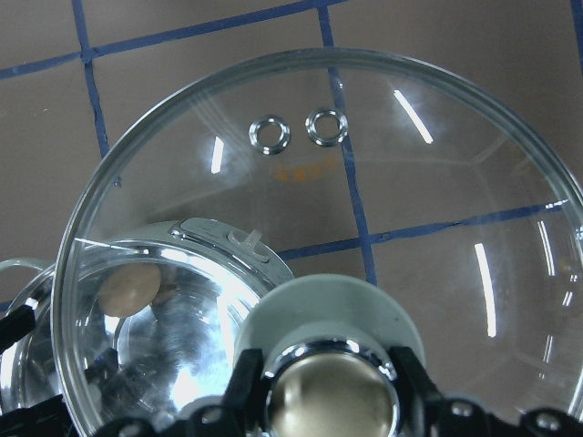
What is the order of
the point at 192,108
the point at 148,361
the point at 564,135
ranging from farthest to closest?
the point at 564,135 → the point at 148,361 → the point at 192,108

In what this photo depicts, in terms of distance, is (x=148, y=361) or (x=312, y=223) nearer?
(x=148, y=361)

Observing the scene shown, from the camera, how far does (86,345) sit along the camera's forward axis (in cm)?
23.0

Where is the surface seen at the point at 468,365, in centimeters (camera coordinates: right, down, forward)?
(17.3, 15.1, 42.3)

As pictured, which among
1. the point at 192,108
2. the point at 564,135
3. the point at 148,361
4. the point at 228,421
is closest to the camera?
the point at 228,421

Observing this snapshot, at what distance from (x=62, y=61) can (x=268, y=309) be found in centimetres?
39.7

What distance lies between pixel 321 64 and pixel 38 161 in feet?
1.167

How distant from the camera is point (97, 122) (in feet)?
1.403

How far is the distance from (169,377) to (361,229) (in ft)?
0.760

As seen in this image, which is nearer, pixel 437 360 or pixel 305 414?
pixel 305 414

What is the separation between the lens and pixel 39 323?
1.010ft

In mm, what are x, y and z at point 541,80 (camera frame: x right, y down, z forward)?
(234, -129, 400)

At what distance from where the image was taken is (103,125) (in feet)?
1.402

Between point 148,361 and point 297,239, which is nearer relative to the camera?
point 148,361

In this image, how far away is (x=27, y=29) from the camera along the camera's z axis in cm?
42.6

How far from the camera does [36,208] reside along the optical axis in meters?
0.437

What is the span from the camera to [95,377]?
9.13 inches

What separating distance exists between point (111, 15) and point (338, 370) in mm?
430

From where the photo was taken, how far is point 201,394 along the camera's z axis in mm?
261

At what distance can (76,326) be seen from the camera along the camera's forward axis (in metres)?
0.223

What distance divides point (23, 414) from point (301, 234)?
264mm

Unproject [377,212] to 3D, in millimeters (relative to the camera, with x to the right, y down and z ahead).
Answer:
(80, -3, 418)

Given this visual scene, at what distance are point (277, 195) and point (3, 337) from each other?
24.9 centimetres
